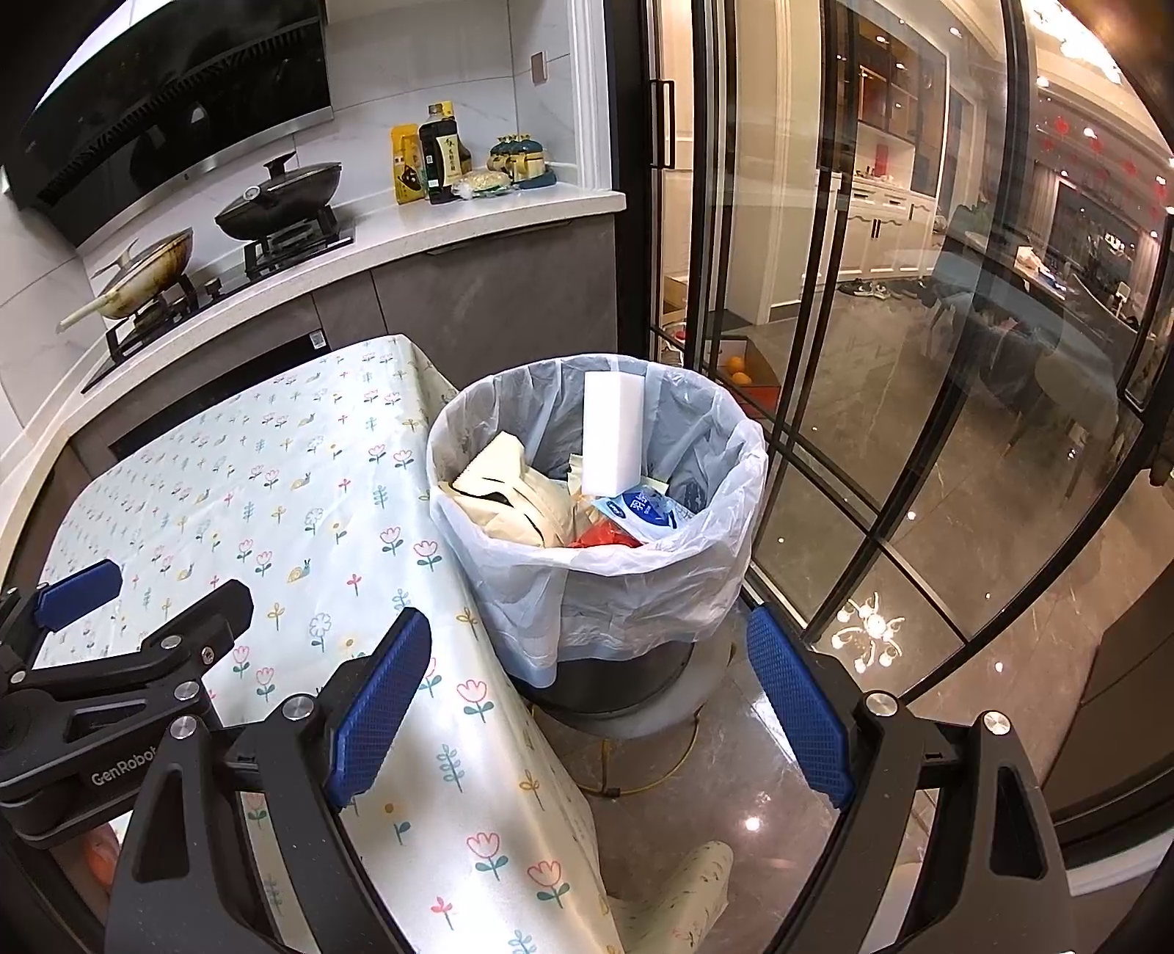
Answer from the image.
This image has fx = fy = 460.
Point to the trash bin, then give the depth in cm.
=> <602, 588>, 24.9 cm
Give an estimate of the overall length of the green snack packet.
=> Not found
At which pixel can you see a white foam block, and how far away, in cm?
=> <613, 434>, 35.8 cm
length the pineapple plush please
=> Not found
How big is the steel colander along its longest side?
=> No steel colander in this image
